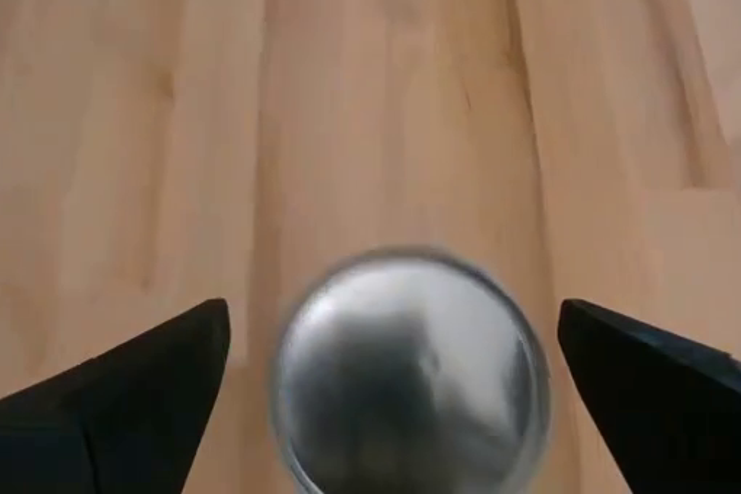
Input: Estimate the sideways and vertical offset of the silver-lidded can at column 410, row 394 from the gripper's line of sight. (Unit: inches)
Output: right 0.1; down 0.8
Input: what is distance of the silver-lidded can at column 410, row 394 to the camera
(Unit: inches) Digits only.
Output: 4.5
